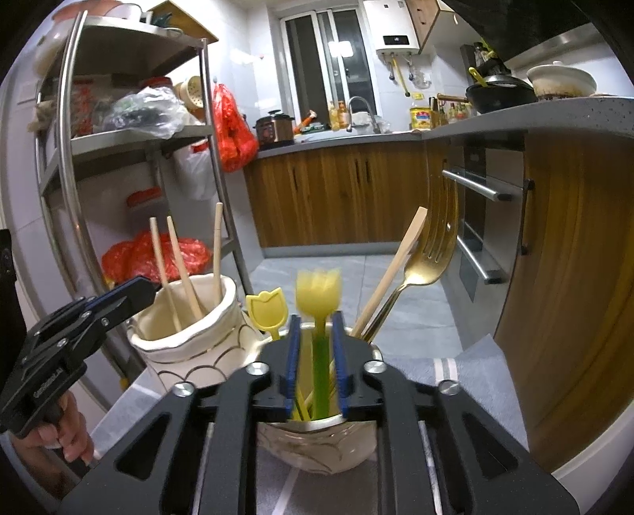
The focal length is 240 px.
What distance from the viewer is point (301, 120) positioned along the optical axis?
192.4 cm

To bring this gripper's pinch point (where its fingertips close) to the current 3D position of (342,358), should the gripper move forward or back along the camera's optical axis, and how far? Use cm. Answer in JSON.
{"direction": "back", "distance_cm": 4.8}

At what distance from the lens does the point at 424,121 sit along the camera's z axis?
1.375 metres

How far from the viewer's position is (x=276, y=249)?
5.806ft

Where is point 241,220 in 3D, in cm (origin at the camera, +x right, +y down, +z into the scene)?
(-50.9, -28.0, 157.1)

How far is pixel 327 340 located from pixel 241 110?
1872mm

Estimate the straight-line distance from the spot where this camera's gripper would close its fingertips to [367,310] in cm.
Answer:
3.1

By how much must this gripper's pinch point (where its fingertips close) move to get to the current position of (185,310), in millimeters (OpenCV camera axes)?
(-104, 1, 38)

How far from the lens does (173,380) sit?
11.2cm

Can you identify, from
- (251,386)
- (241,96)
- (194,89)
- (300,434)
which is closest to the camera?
(251,386)

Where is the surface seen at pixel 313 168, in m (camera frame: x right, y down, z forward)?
(-0.026, -0.582, 1.445)

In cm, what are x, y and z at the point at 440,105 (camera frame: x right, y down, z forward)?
(89.2, -114.2, 134.9)

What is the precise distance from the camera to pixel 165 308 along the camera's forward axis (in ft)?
0.520

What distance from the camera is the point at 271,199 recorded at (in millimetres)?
1598

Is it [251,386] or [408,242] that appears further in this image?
[408,242]

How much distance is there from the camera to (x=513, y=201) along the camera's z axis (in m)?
0.387

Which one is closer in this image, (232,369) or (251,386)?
(251,386)

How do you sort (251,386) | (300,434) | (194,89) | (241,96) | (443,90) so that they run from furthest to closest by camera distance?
(241,96) > (443,90) > (194,89) > (300,434) > (251,386)

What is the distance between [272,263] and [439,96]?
59.51 inches

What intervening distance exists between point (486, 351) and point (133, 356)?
0.686m

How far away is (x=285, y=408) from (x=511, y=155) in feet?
1.917

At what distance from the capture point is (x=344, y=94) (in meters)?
1.741

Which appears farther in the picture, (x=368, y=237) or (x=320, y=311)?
(x=368, y=237)

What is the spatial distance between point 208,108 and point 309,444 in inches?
36.19

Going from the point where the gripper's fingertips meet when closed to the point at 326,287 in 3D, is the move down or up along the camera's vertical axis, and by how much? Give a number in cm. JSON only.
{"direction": "up", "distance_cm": 2.4}

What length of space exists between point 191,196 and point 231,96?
0.725m

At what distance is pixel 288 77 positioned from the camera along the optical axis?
1737 millimetres
